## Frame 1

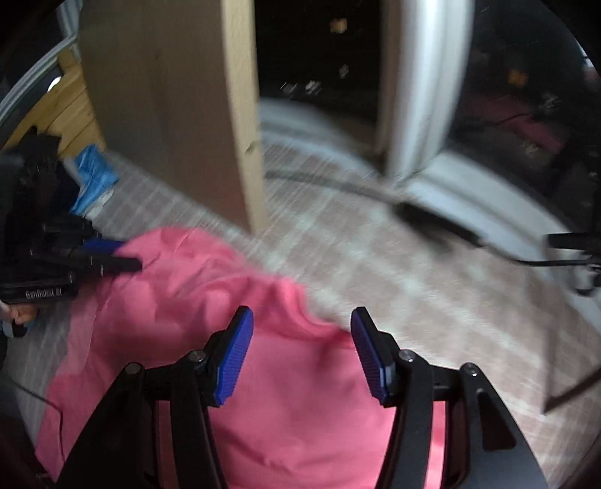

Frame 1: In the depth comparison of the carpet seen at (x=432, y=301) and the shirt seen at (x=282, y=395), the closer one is the shirt.
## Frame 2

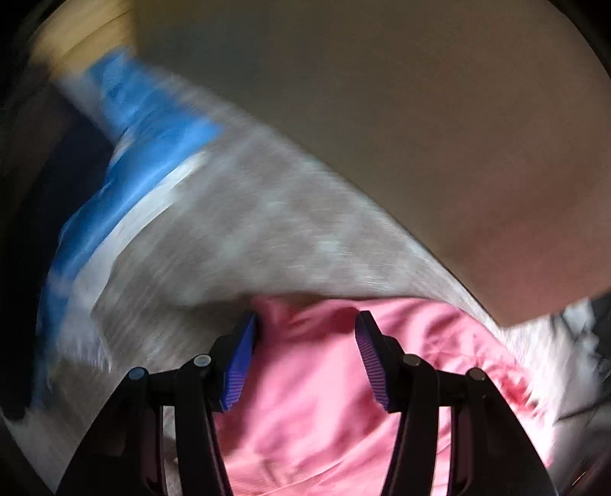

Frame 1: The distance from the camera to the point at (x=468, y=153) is 8.1 in.
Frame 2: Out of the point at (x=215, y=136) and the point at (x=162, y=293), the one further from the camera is the point at (x=215, y=136).
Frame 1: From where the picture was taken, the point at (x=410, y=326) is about 5.9 in away.
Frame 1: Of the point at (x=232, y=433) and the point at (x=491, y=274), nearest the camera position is the point at (x=232, y=433).
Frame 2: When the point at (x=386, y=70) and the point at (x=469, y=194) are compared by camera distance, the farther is the point at (x=469, y=194).
